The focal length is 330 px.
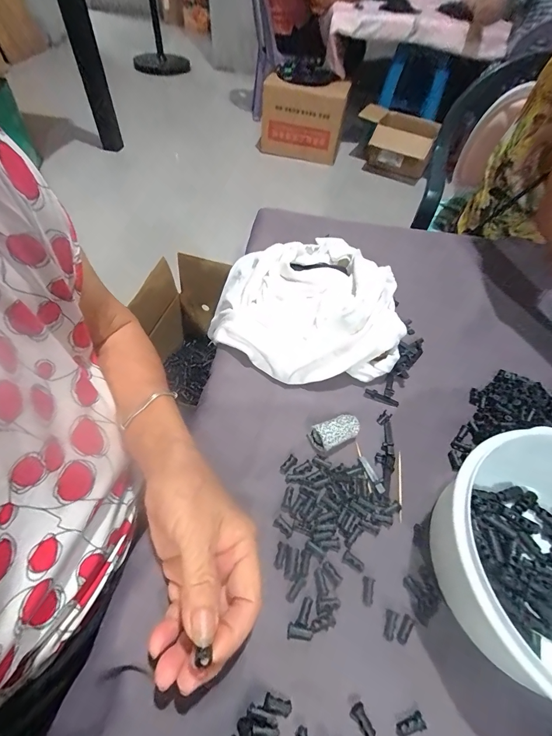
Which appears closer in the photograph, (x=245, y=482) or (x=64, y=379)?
(x=64, y=379)

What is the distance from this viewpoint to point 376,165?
1789 millimetres

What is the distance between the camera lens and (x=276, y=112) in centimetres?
163.2

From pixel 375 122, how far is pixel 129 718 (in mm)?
2205

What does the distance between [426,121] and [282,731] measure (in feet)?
6.682

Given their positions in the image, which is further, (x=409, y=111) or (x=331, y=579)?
(x=409, y=111)

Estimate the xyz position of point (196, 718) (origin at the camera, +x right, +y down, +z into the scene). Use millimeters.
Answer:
(-48, 213, 201)

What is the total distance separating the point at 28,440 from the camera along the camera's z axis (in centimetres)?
20.3

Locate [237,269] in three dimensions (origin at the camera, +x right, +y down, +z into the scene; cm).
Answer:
(-5.1, -13.0, 43.6)

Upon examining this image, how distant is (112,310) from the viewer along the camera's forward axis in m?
0.329

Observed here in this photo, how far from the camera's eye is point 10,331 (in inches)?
7.76

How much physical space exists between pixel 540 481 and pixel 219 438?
275 millimetres

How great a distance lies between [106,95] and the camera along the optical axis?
1.480 meters

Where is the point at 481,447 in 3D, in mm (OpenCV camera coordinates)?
(147, 57, 238)

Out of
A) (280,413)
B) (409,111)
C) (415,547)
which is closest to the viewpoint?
(415,547)

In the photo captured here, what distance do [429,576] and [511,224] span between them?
0.519 meters

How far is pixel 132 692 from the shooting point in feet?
0.682

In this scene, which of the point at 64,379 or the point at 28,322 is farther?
the point at 64,379

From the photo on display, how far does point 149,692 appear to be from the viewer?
0.680 feet

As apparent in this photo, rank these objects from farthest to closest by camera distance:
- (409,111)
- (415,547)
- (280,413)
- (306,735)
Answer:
(409,111), (280,413), (415,547), (306,735)

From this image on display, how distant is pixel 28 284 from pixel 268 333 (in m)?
0.205

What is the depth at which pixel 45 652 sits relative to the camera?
244mm

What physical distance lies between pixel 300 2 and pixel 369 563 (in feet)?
7.205
